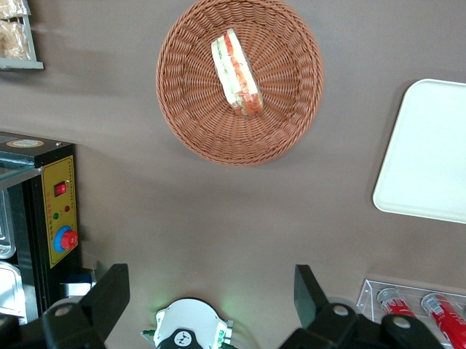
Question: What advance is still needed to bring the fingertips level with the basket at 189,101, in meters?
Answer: 0.418 meters

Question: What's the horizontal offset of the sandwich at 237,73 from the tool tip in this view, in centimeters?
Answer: 1.7 centimeters right

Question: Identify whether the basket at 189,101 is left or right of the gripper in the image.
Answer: left

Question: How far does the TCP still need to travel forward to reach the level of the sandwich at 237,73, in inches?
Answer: 12.1 inches

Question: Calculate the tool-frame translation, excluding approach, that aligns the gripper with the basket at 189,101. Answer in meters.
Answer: 0.074 meters left / 0.136 meters up

